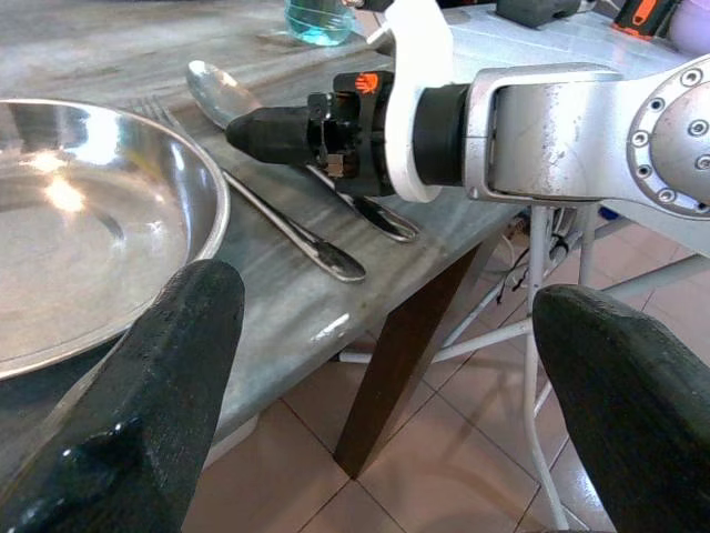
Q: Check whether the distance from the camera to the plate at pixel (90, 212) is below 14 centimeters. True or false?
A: false
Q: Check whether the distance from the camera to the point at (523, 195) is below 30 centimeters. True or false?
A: true
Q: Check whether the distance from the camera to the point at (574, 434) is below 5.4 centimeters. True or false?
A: false
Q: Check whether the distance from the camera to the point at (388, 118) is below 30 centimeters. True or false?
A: true
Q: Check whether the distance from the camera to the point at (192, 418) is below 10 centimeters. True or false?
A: true
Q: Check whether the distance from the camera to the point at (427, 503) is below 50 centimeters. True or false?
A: false
